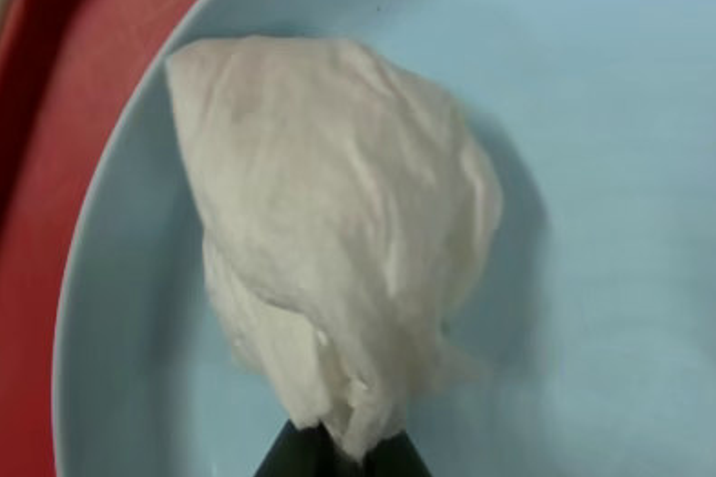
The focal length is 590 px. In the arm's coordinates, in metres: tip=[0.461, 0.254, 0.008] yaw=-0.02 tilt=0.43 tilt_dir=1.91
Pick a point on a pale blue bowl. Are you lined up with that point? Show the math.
Pale blue bowl: at (669, 28)
Where the gripper would land: (349, 403)
Error right in the image ≈ 0.050 m
Error up in the image ≈ 0.062 m
Image right, in the arm's axes = (cos(yaw), sin(yaw)) = (cos(-0.02), sin(-0.02)) = (1.000, -0.020)
Image up, in the arm's axes = (-sin(yaw), cos(yaw)) = (0.020, 1.000)
Move = error right * image right + error up * image up = 0.050 * (1.000, -0.020) + 0.062 * (0.020, 1.000) = (0.051, 0.061) m
Goal = tip + move = (0.461, 0.254) + (0.051, 0.061) = (0.512, 0.315) m
Distance to move = sqrt(0.051^2 + 0.061^2) = 0.080 m
Lined up (within 0.02 m)? 0.080 >= 0.02, so no
